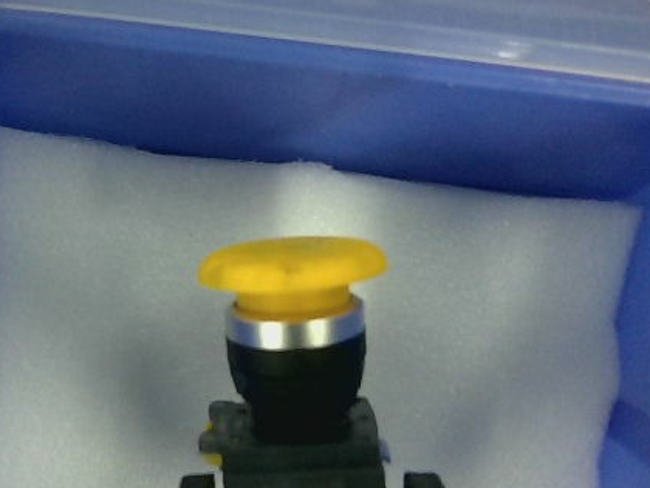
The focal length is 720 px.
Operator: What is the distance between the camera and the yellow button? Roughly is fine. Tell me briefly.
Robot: The camera sees the yellow button at a depth of 138 mm.
